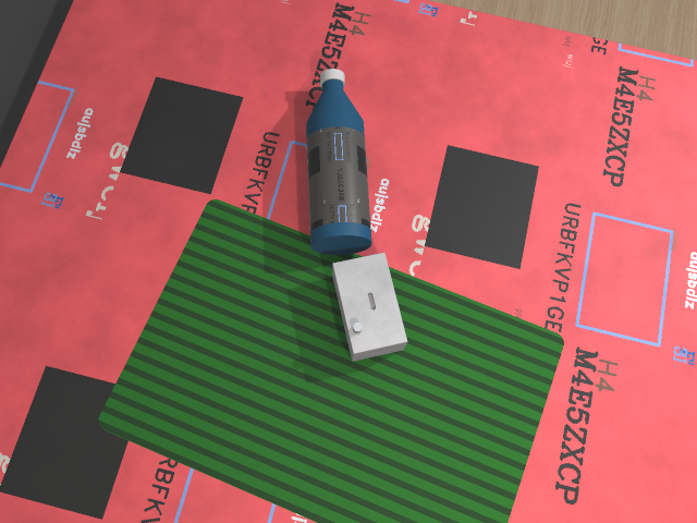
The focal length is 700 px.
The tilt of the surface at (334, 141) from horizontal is 3 deg.
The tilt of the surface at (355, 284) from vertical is 90 deg.
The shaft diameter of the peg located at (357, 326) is 0.01 m.
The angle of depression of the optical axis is 73 deg.
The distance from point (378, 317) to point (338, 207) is 0.13 m.
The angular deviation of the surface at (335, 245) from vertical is 0 deg.
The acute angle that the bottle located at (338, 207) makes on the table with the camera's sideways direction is 87 deg.
